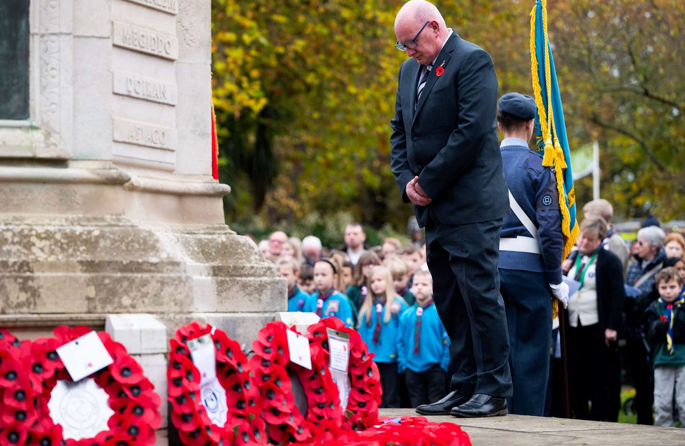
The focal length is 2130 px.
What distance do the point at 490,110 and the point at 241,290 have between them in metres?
1.75

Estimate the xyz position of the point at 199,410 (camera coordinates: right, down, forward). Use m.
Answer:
(-0.65, 0.85, 9.66)

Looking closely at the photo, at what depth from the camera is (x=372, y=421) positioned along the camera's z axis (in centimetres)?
1117

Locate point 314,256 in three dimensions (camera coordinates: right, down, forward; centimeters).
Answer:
(-37, 45, 2857)

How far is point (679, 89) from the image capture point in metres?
40.7

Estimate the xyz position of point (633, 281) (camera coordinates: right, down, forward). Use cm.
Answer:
(326, 66, 2388)

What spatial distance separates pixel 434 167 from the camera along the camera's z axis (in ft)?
38.5

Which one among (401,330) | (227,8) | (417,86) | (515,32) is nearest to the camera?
(417,86)

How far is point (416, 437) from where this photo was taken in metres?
9.96

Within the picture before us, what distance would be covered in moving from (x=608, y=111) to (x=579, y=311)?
31.2 m

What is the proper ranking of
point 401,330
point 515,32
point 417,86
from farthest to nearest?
point 515,32
point 401,330
point 417,86

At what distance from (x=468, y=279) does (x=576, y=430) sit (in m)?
1.06

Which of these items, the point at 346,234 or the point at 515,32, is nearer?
the point at 346,234

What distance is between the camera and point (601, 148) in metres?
65.3

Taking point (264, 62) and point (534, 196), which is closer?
point (534, 196)

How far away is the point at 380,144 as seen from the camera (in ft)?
159

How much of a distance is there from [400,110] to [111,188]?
248 centimetres

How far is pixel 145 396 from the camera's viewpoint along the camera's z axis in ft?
31.1

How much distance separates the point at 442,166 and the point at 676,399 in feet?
28.3

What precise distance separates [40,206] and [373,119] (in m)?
35.5

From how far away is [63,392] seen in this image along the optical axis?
9.43m

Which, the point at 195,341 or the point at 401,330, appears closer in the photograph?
the point at 195,341

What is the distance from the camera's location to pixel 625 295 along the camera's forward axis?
19725mm
